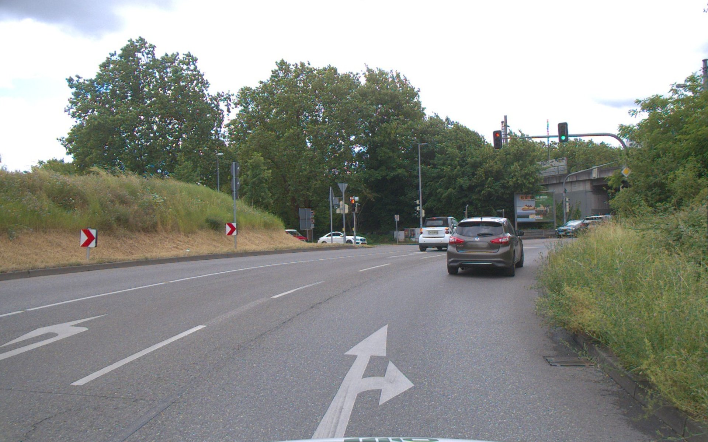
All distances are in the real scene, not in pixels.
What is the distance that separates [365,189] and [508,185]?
1529 centimetres

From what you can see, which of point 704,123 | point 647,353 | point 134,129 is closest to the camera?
point 647,353

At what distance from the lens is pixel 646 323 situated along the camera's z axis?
223 inches

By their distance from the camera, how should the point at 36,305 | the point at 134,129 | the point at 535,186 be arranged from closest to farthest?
the point at 36,305, the point at 134,129, the point at 535,186

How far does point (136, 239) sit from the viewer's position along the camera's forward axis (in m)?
22.5

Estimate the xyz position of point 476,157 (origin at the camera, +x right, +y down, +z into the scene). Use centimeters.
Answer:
(1172, -574, 5974)

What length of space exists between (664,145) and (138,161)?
45.0m

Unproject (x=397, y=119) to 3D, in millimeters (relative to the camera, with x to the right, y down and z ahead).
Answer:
(4223, -10420, 66622)

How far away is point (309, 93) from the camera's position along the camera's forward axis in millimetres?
63818

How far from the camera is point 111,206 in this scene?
892 inches

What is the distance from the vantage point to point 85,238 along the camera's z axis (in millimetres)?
17521

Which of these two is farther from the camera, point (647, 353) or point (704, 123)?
point (704, 123)

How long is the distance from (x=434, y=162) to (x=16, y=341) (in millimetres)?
58130

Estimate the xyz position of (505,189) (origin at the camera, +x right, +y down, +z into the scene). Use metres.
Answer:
(14.20, -2.64, 58.28)

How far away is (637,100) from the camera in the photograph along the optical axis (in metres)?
30.3

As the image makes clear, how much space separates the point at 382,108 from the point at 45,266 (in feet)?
183

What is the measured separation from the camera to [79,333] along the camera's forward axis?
7774mm

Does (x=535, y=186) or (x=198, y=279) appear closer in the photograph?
(x=198, y=279)

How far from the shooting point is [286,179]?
6777cm

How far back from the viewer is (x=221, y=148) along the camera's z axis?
187 ft

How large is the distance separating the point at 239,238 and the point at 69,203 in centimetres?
946

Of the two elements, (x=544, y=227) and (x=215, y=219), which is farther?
(x=544, y=227)

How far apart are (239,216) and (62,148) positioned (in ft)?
82.1
